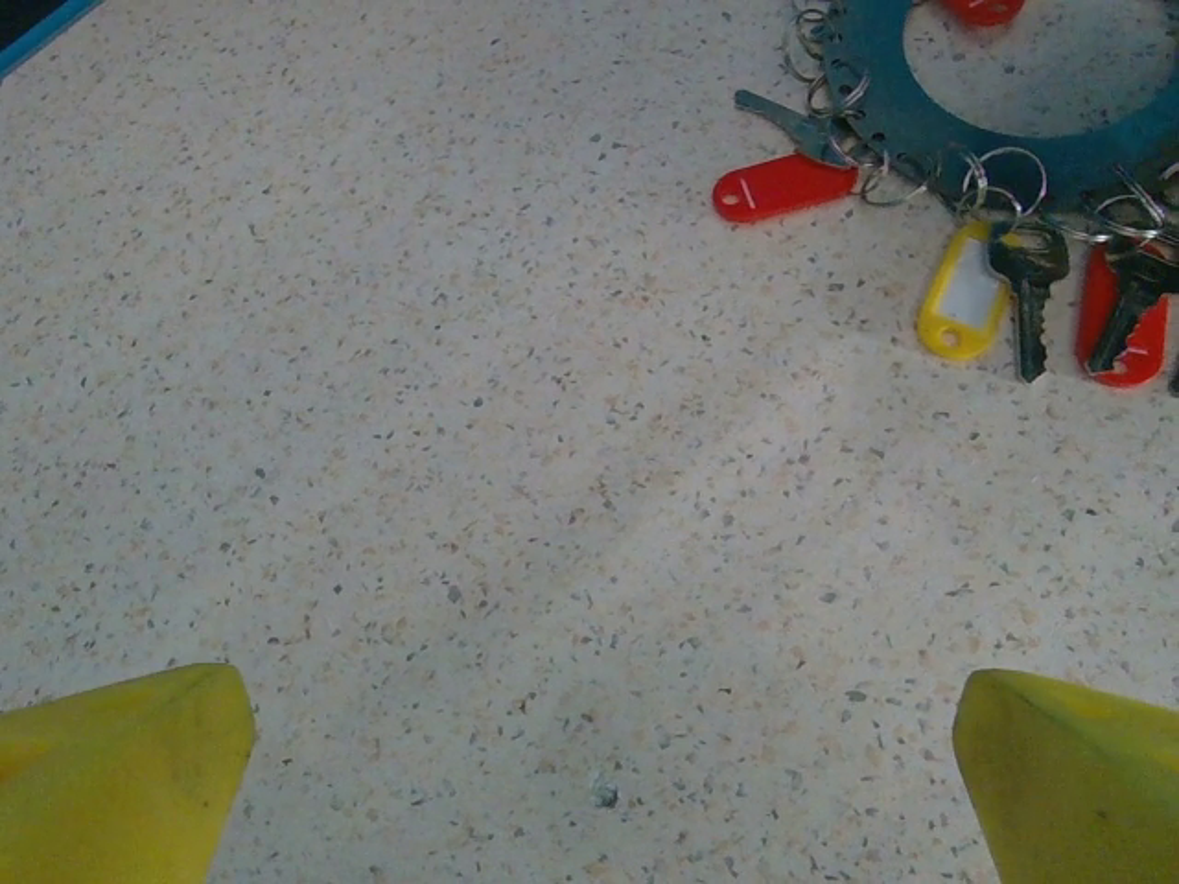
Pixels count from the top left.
From this photo, how wide is the yellow tag at 960,290? (Unit: cm) Use a full sentence. To fit around the yellow tag at 960,290, the fingers should spread 2.3 centimeters.
Quick one: depth of the red tag at 785,190? (Unit: cm) Use a full sentence. From where the picture was taken, the red tag at 785,190 is about 24.0 centimeters away.
What's the distance to the yellow tag at 960,290 from the camera position? (Unit: cm) Use a full sentence. The yellow tag at 960,290 sits 22.0 centimeters from the camera.
